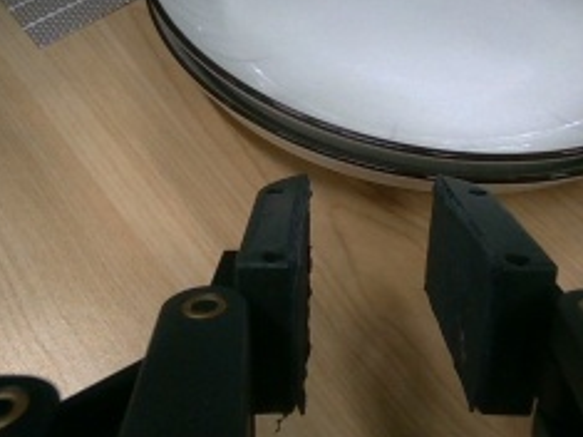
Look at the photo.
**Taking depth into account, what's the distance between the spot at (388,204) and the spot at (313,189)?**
2 cm

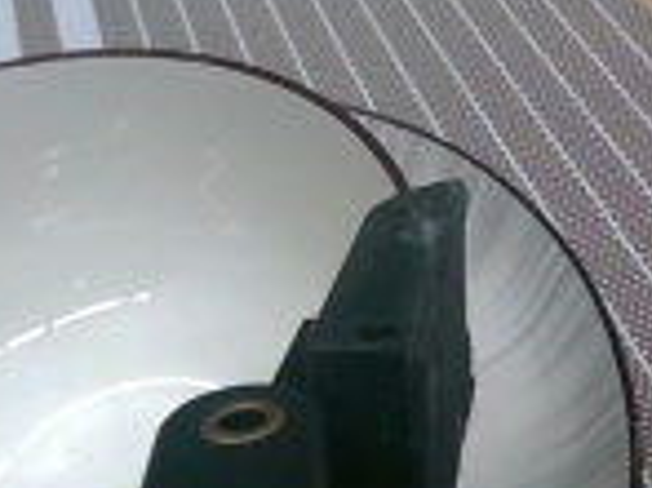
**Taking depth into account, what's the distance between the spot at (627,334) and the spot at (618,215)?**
4 cm

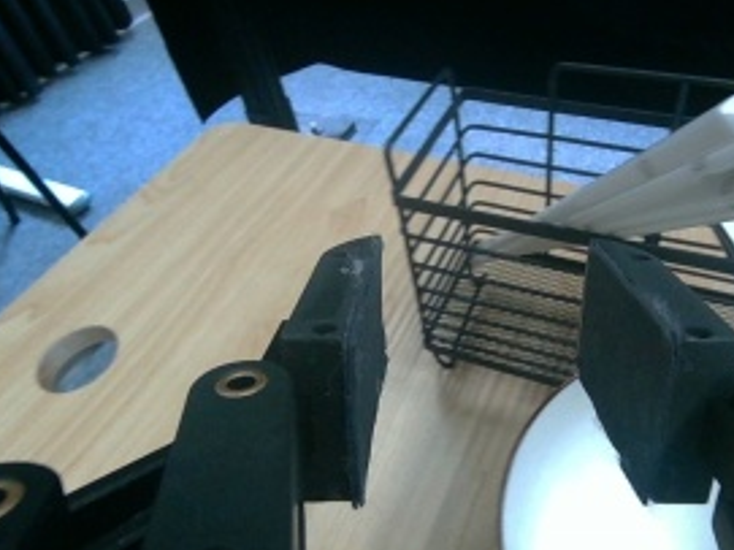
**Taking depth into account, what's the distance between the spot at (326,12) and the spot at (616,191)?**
138 cm

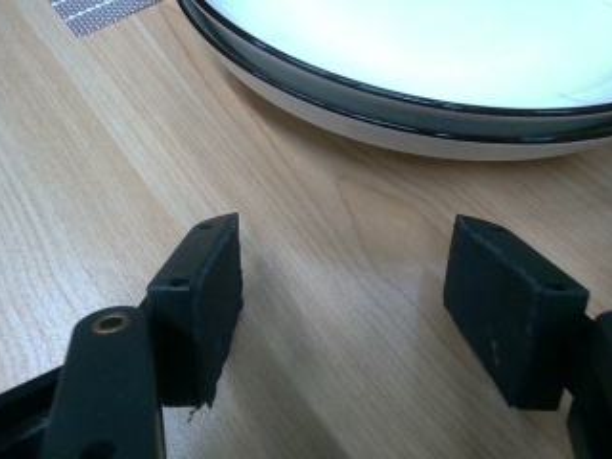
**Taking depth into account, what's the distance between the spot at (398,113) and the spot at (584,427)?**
7 cm

